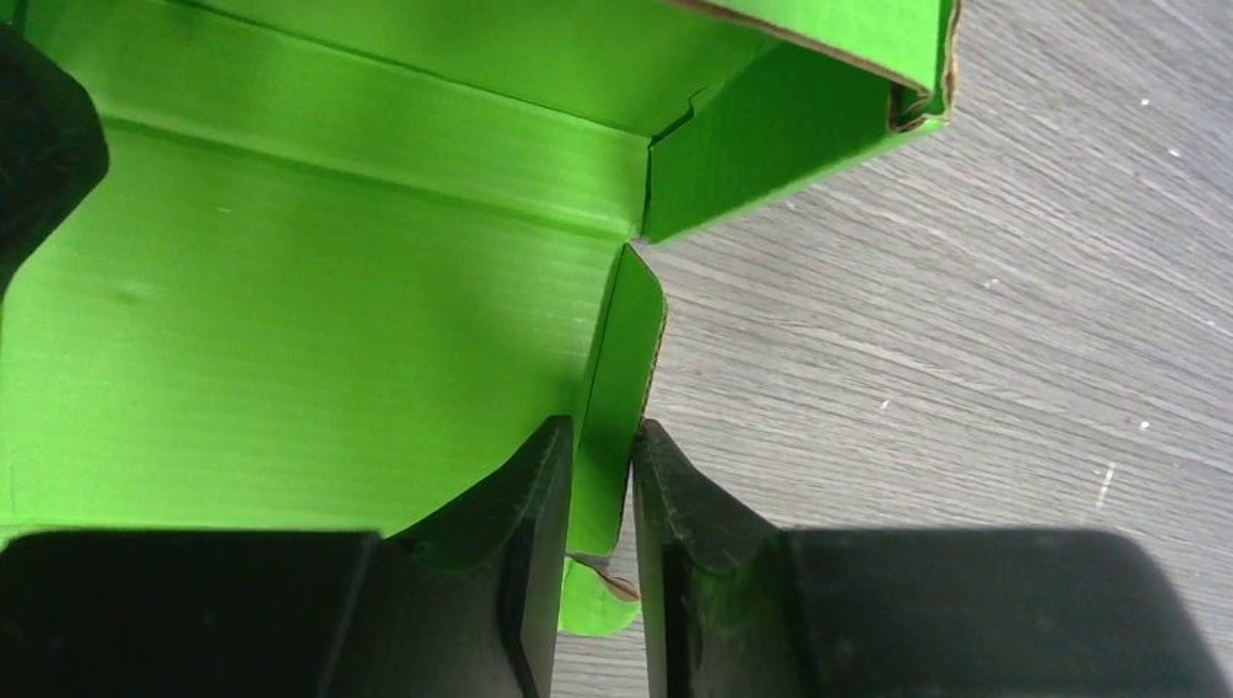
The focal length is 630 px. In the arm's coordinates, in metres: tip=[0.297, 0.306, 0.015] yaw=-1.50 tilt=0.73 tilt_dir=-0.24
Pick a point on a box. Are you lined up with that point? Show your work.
Box: at (320, 335)
Going straight down, the gripper lands at: (596, 433)
Gap right in the picture ≈ -0.058 m
Gap up in the picture ≈ 0.026 m
Picture right, in the arm's axes = (cos(yaw), sin(yaw)) = (cos(-1.50), sin(-1.50)) = (0.071, -0.997)
Picture up, in the arm's axes = (-sin(yaw), cos(yaw)) = (0.997, 0.071)
Move = gap right * picture right + gap up * picture up = -0.058 * (0.071, -0.997) + 0.026 * (0.997, 0.071) = (0.022, 0.060) m
Goal = tip + move = (0.297, 0.306) + (0.022, 0.060) = (0.319, 0.366) m
Length of the move = sqrt(0.022^2 + 0.060^2) = 0.064 m
Lined up (within 0.02 m)? 0.064 >= 0.02, so no
